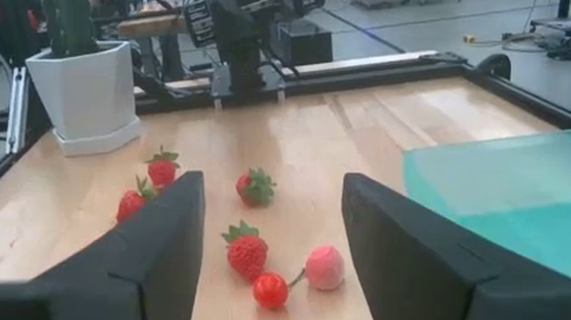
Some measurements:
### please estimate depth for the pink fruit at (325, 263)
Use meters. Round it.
Approximately 0.33 m.

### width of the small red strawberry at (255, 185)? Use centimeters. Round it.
Just about 4 cm.

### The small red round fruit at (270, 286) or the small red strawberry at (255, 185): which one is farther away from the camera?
The small red strawberry.

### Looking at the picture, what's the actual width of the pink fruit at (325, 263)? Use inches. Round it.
Roughly 1 in.

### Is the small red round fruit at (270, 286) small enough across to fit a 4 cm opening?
Yep.

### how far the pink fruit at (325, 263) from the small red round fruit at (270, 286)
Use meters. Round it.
That's roughly 0.05 m.

